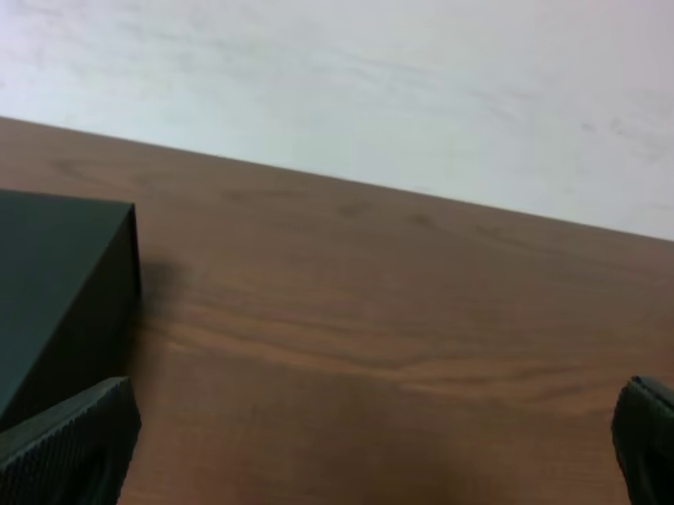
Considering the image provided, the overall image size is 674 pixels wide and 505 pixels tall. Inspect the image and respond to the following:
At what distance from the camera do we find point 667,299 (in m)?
0.488

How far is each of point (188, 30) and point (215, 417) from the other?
44.1 centimetres

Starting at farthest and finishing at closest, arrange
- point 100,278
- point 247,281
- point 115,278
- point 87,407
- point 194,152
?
point 194,152
point 247,281
point 115,278
point 100,278
point 87,407

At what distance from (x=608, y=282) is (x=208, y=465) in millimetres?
453

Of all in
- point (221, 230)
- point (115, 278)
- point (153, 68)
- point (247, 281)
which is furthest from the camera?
point (153, 68)

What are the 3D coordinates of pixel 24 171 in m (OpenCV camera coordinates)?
(-0.336, -0.087, 0.497)

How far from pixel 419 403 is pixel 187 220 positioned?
0.294 metres

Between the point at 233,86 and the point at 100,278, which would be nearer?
the point at 100,278

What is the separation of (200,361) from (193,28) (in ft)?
1.302

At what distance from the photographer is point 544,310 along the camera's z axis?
17.10 inches

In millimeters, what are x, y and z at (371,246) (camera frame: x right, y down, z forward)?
(37, -7, 485)

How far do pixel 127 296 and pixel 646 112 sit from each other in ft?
1.963

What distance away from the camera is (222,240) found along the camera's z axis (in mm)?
449

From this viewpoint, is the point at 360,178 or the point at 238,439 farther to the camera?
the point at 360,178

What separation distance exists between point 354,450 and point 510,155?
438mm

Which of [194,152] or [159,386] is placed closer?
[159,386]

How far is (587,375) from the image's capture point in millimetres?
367

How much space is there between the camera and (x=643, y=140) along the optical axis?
55.3 cm

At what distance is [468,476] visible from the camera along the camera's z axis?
276 mm

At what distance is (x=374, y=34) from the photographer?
0.512 m

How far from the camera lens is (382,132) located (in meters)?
0.571

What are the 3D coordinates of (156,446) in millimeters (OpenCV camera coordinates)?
(-103, 111, 263)

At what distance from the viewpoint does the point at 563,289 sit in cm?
47.1
